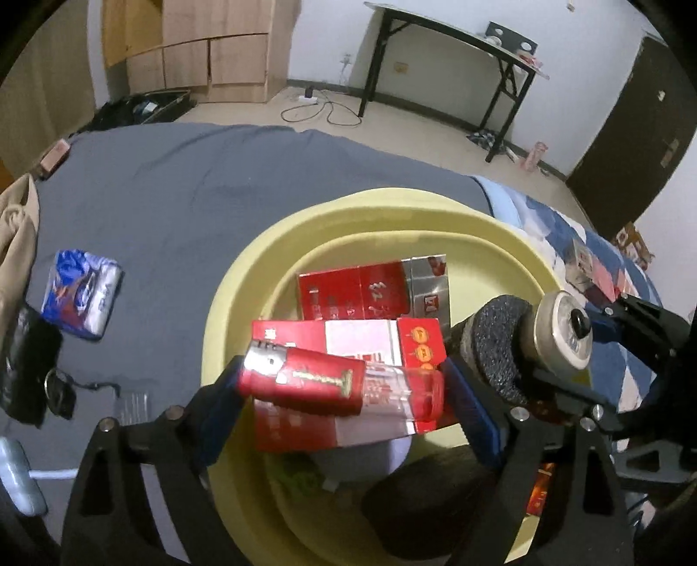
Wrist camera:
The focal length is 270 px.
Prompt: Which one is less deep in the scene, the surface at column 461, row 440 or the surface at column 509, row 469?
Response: The surface at column 509, row 469.

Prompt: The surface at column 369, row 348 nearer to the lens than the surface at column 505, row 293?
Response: Yes.

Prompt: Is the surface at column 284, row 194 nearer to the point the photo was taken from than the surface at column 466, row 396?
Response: No.

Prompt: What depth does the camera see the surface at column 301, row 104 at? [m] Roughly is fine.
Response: 1.36 meters.

